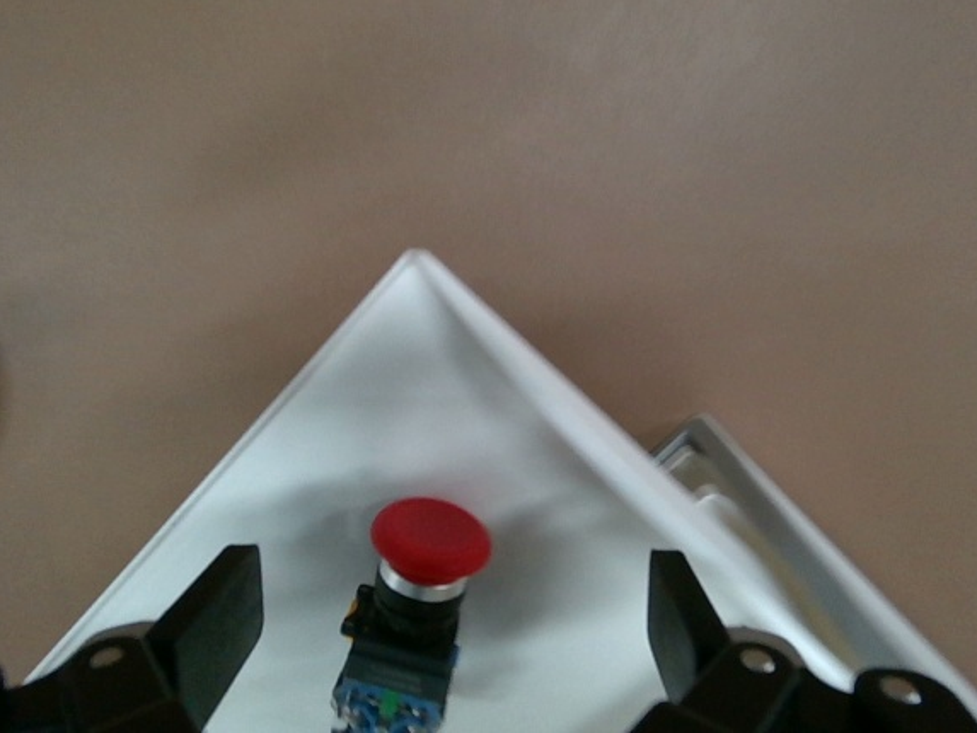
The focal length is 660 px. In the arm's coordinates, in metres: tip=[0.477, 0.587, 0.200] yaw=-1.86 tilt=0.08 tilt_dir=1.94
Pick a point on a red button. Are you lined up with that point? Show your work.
Red button: pixel (430, 537)
Where the gripper would land: (482, 477)
Error right in the picture ~ -0.015 m
Error up in the picture ~ -0.013 m
Picture right, in the arm's axes = (cos(yaw), sin(yaw)) = (cos(-1.86), sin(-1.86)) = (-0.285, -0.958)
Picture up, in the arm's axes = (-sin(yaw), cos(yaw)) = (0.958, -0.285)
Move = error right * picture right + error up * picture up = -0.015 * (-0.285, -0.958) + (-0.013) * (0.958, -0.285) = (-0.008, 0.018) m
Target = tip + move = (0.477, 0.587) + (-0.008, 0.018) = (0.469, 0.605) m
Length of the move = sqrt((-0.008)**2 + 0.018**2) = 0.01970 m
Lined up (within 0.02 m)? 0.01970 < 0.02, so yes
